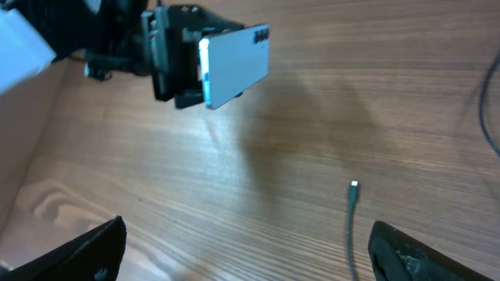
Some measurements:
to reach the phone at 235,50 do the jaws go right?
No
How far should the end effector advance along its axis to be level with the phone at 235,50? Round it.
21 centimeters
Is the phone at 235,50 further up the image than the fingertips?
Yes
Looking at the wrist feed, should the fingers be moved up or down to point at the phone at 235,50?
Up
